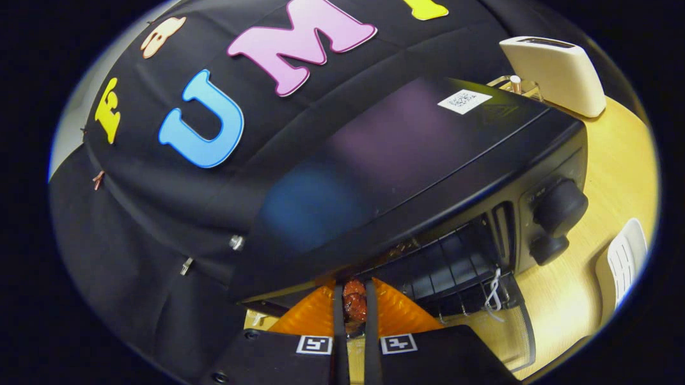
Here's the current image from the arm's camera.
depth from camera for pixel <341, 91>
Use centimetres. Depth: 51.7 centimetres.
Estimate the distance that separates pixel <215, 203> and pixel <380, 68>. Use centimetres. Estimated: 77.3 centimetres.
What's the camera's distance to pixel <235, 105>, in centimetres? Somewhere near 52.7 centimetres.
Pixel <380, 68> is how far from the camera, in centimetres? Depth: 47.1 centimetres.
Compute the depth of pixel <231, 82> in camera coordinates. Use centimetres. Its depth is about 47.8 centimetres.
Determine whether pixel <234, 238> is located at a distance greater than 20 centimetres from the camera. yes
